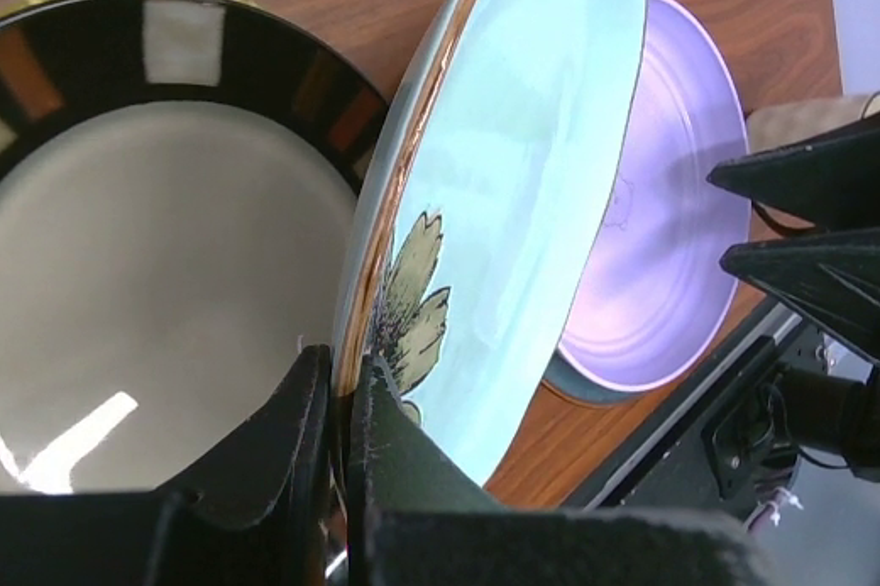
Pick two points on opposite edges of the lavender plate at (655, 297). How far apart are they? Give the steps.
Real span ≈ 19.7 cm
Edges: (622, 399), (717, 49)
Apparent span = √((717 - 622)² + (399 - 49)²) = 363 px
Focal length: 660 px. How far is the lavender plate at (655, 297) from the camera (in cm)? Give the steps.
Distance = focal length · real span / apparent span = 660 · 19.7 / 363 = 35.8 cm
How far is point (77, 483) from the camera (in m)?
0.200
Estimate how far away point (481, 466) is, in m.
0.226
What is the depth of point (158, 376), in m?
0.218
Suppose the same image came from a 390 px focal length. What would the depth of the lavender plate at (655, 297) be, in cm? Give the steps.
Distance = focal length · real span / apparent span = 390 · 19.7 / 363 = 21.2 cm
